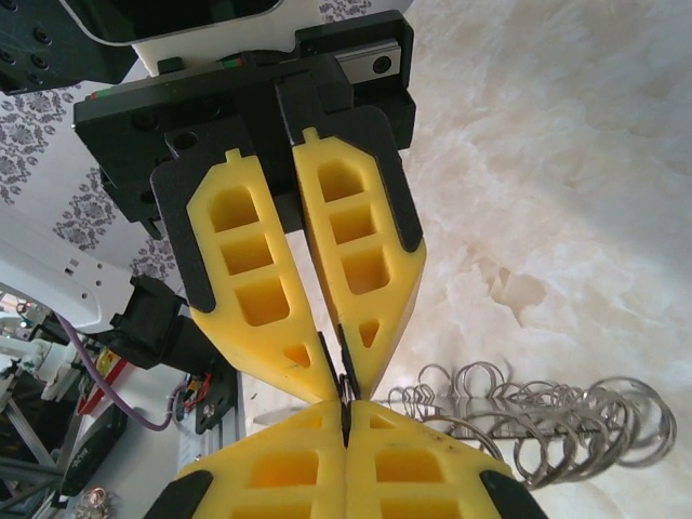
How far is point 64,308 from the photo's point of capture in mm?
408

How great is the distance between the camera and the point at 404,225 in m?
0.11

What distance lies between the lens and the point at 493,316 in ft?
0.86

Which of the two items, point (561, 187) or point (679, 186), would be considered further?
point (561, 187)

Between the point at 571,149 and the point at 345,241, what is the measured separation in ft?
0.77

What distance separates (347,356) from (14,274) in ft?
1.32

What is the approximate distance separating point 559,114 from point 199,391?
0.47m

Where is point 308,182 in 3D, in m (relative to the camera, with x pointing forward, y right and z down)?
(0.106, -0.009, -0.020)

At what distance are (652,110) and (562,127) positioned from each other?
0.06 meters

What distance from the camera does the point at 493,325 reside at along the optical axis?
26.0 centimetres

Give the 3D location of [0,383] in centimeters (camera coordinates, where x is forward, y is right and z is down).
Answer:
(248.2, -203.9, 70.3)

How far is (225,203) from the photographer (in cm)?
10.8

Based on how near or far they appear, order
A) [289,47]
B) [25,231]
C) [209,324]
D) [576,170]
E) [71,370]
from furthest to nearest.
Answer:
1. [71,370]
2. [25,231]
3. [576,170]
4. [289,47]
5. [209,324]

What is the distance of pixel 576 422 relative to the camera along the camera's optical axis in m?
0.20

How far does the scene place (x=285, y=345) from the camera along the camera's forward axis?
9.7 centimetres

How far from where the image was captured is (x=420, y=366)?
0.29 meters

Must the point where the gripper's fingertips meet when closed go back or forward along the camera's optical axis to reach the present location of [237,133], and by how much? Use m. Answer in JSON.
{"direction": "forward", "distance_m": 0.019}

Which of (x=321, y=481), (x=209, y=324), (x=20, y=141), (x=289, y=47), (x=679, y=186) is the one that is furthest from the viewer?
(x=20, y=141)

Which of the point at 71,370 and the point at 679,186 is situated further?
the point at 71,370

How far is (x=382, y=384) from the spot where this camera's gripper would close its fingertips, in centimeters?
22.2

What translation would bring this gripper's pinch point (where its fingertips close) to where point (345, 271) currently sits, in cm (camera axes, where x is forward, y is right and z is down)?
(1.3, -0.1, -3.3)

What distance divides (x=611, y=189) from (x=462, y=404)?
0.500ft

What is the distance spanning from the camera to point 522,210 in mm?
286

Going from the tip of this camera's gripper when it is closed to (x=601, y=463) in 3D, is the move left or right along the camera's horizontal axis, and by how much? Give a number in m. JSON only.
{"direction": "right", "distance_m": 0.111}

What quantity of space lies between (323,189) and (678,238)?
19.1cm

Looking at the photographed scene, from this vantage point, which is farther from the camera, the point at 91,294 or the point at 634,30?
the point at 91,294

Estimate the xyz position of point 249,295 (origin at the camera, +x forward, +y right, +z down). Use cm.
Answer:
(10.2, -2.3, 0.8)
